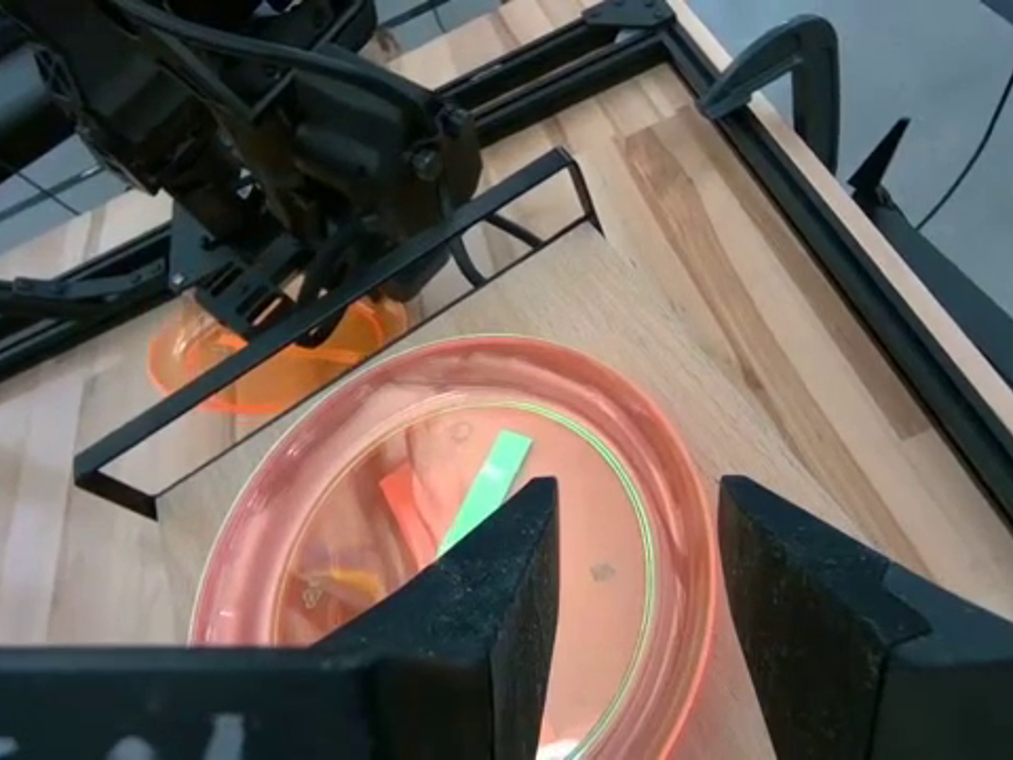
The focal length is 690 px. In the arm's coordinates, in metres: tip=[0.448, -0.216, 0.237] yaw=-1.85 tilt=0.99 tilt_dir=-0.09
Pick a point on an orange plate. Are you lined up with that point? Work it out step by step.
Orange plate: pixel (340, 518)
Where the gripper would land if it went straight down: (710, 622)
Gap right in the picture: about -0.115 m
Gap up in the picture: about 0.043 m
Picture right, in the arm's axes = (cos(yaw), sin(yaw)) = (cos(-1.85), sin(-1.85)) = (-0.276, -0.961)
Picture up, in the arm's axes = (-sin(yaw), cos(yaw)) = (0.961, -0.276)
Move = gap right * picture right + gap up * picture up = -0.115 * (-0.276, -0.961) + 0.043 * (0.961, -0.276) = (0.073, 0.099) m
Target = tip + move = (0.448, -0.216) + (0.073, 0.099) = (0.521, -0.117) m
Distance to move = sqrt(0.073^2 + 0.099^2) = 0.123 m
Lined up (within 0.02 m)? 0.123 >= 0.02, so no
